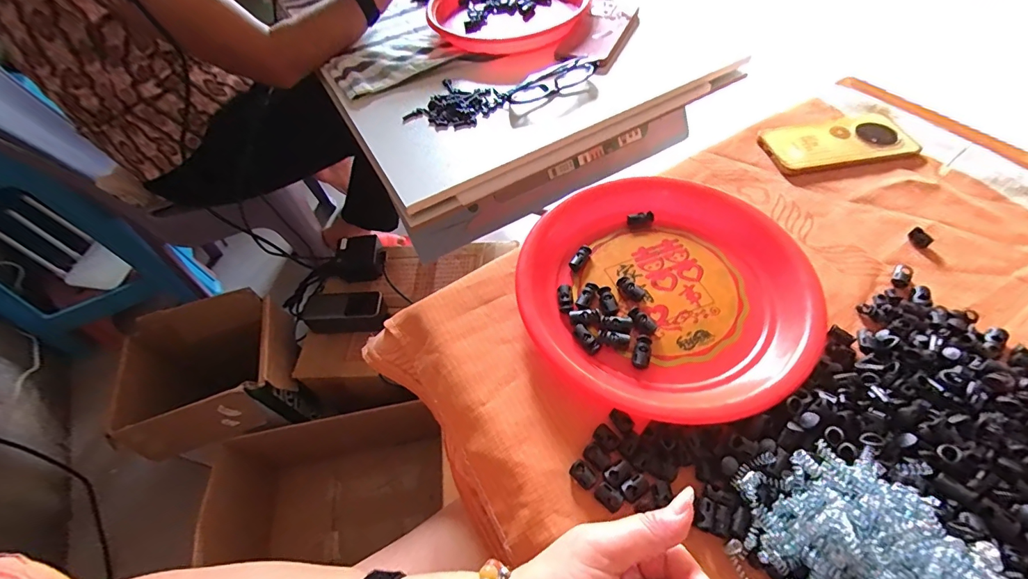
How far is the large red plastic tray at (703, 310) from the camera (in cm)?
40.3
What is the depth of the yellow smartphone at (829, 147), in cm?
50.9
